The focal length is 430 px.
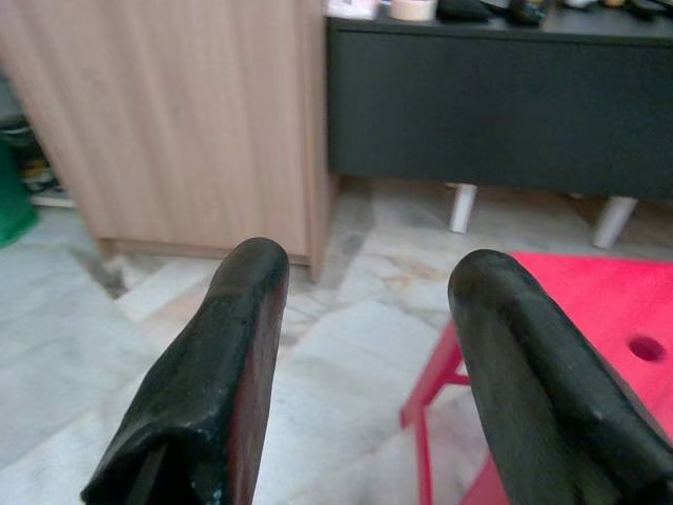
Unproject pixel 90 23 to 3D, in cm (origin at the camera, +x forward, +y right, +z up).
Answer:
(71.8, -42.1, 38.8)

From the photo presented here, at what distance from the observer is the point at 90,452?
760mm

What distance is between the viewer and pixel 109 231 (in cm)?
104.7

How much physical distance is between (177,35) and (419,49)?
0.455 metres

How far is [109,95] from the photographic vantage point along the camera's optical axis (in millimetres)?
804

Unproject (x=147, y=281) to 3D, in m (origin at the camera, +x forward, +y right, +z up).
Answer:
(1.065, -0.479, -0.073)

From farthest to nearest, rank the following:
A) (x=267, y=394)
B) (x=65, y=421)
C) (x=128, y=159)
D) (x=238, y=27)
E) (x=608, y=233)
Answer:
(x=608, y=233) → (x=128, y=159) → (x=65, y=421) → (x=238, y=27) → (x=267, y=394)

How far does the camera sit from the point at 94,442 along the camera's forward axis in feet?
2.532

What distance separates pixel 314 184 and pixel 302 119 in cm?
15.4

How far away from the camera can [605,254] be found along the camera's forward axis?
1176 millimetres

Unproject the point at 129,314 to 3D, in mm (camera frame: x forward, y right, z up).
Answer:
(986, -485, -144)

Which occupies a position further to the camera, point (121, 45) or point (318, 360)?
point (318, 360)

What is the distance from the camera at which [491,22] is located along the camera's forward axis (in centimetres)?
84.9

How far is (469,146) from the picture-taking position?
0.954 meters

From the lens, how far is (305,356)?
3.003ft

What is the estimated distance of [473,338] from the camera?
0.095 metres

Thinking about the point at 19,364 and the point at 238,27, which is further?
the point at 19,364

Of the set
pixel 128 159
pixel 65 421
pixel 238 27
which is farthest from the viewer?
pixel 128 159

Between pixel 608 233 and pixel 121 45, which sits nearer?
pixel 121 45

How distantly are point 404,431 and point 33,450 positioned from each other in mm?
673

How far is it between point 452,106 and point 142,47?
0.610m

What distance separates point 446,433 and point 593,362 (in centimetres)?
81.4

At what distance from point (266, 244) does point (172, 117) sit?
820 mm
